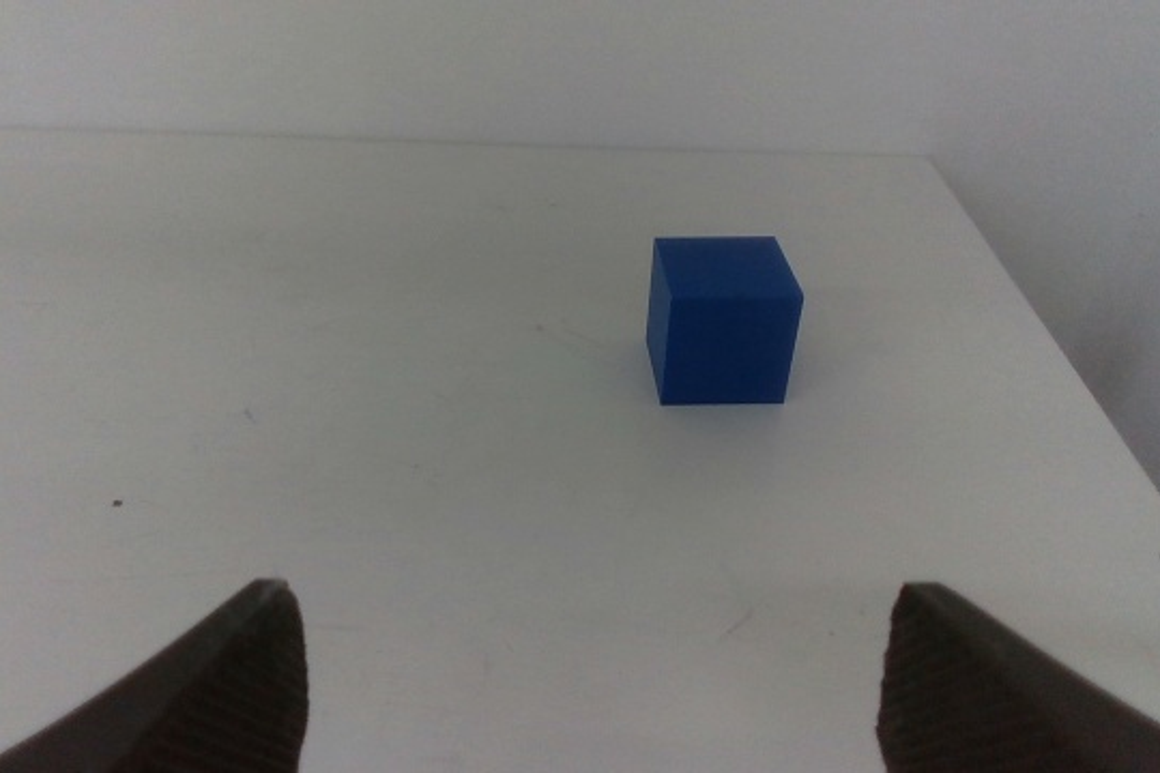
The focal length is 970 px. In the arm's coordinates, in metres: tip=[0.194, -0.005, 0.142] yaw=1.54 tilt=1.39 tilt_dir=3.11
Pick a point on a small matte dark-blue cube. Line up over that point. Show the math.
Small matte dark-blue cube: pixel (727, 297)
Where the gripper would land: below the image
Gap right in the image ≈ 0.062 m
Gap up in the image ≈ 0.252 m
Image right, in the arm's axes = (cos(yaw), sin(yaw)) = (cos(1.54), sin(1.54)) = (0.031, 1.000)
Image up, in the arm's axes = (-sin(yaw), cos(yaw)) = (-1.000, 0.031)
Move = gap right · image right + gap up · image up = 0.062 · (0.031, 1.000) + 0.252 · (-1.000, 0.031) = (-0.250, 0.070) m
Target = tip + move = (0.194, -0.005) + (-0.250, 0.070) = (-0.056, 0.065) m
Length of the move = √((-0.250)² + 0.070²) = 0.260 m
Lined up already (within 0.02 m)? 0.260 ≥ 0.02, so no
